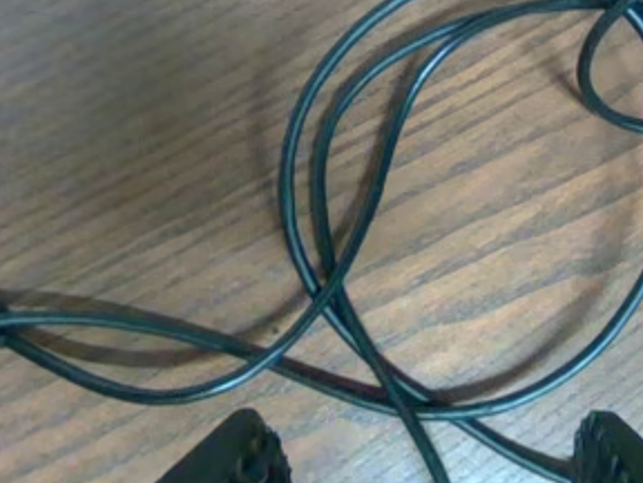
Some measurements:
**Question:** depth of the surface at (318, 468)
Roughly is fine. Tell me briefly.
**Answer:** The surface at (318, 468) sits 24 cm from the camera.

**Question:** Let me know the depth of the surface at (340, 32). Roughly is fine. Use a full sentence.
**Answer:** The surface at (340, 32) appears at a camera distance of 26 cm.

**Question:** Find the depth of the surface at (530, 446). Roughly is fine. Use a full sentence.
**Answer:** The picture puts the surface at (530, 446) at a depth of 23 cm.

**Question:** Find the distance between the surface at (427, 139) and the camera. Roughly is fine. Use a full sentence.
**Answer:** The estimated depth of the surface at (427, 139) from the camera is 25 cm.

